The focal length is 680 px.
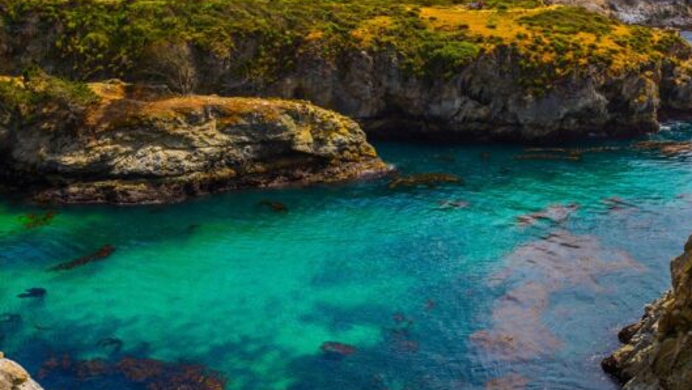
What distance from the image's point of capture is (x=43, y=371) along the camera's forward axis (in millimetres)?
24759

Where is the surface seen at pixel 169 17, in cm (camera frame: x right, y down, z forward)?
(-1678, -1668, 6630)

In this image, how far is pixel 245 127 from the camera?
48.6 metres

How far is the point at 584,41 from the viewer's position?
64.7m

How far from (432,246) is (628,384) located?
663 inches

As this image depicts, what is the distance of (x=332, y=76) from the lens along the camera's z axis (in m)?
62.6

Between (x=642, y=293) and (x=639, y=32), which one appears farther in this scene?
(x=639, y=32)

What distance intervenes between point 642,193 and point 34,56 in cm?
5331

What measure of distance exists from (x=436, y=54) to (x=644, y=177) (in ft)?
70.4

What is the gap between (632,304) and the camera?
29.7 meters

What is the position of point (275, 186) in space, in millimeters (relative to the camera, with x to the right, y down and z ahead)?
(-5027, -530, 48625)

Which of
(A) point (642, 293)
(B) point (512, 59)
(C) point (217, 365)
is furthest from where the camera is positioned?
(B) point (512, 59)

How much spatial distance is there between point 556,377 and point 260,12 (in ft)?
178

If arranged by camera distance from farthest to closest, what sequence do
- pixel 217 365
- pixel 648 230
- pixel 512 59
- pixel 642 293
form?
pixel 512 59, pixel 648 230, pixel 642 293, pixel 217 365

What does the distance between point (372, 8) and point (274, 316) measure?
52.8m

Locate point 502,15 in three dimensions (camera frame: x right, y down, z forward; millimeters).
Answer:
(16775, -19012, 74510)

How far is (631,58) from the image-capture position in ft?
206

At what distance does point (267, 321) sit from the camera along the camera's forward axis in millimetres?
29222

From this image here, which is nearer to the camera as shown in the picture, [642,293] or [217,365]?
[217,365]

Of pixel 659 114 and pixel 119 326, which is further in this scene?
pixel 659 114

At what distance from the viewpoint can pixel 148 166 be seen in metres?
45.9

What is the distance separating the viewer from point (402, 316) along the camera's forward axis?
29.3 metres

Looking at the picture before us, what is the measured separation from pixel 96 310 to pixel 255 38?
40.1 metres
